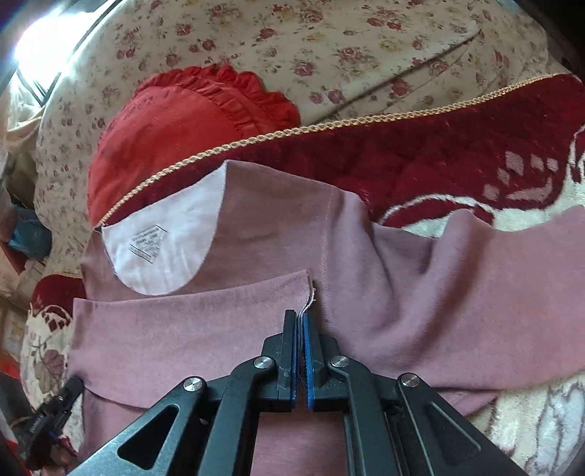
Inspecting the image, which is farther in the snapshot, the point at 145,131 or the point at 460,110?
the point at 145,131

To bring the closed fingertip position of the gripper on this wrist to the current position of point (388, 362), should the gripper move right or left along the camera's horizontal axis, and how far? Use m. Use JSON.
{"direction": "right", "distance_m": 0.048}

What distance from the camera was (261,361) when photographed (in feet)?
0.258

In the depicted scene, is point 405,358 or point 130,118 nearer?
point 405,358

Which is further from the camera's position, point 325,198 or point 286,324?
point 325,198

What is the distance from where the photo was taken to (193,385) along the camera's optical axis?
6.4 centimetres

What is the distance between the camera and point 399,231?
0.468 feet

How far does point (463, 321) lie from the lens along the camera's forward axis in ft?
0.315

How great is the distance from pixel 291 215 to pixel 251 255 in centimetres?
4.3

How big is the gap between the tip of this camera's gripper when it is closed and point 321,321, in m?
0.016

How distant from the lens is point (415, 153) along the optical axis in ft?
0.573

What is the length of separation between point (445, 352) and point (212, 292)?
0.535 feet

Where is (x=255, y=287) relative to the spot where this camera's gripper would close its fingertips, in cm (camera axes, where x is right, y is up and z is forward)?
(-2.8, 1.6, 2.9)

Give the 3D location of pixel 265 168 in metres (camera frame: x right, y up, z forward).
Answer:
(-0.022, 0.072, 0.170)

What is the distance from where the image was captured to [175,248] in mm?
174

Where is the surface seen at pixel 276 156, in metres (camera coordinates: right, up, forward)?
(-0.015, 0.087, 0.179)

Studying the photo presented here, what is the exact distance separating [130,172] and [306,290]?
24.2cm

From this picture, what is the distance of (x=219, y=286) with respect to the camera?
0.167 meters

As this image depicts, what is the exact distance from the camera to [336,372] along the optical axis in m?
0.074

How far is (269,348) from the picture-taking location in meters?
0.096

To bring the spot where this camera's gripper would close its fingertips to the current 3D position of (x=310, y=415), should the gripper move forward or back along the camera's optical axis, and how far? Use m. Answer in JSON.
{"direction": "back", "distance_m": 0.028}

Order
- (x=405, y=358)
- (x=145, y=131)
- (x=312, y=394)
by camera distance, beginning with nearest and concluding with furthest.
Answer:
(x=312, y=394), (x=405, y=358), (x=145, y=131)

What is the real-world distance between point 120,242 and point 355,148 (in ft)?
0.837

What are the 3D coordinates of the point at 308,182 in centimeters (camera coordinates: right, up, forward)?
(1.1, 6.1, 17.4)

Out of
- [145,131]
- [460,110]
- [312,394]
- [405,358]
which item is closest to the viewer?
[312,394]

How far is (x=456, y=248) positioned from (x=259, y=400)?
0.127 meters

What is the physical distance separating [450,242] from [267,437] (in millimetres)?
158
